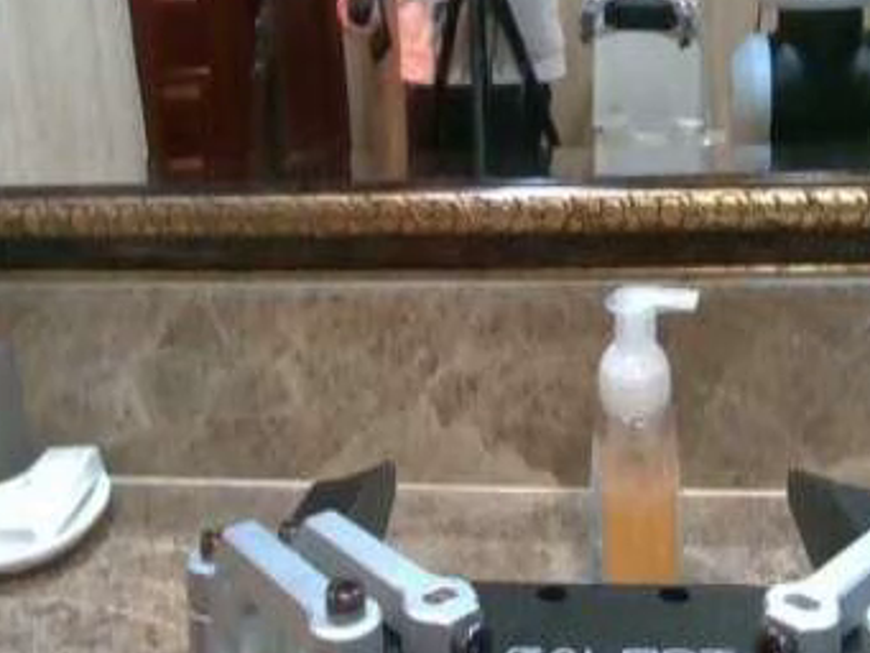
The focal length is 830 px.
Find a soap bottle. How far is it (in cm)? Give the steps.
Pixel: (634, 442)
Opposite edges: (596, 432), (675, 438)
Span in pixels = √((675 - 596)² + (438 - 432)²) = 79 px
Actual span ≈ 4.5 cm
Depth = focal length × actual span / span in pixels = 830 × 4.5 / 79 = 47.3 cm
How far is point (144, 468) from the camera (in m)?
0.632
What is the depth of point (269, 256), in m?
0.572
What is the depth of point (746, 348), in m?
0.576
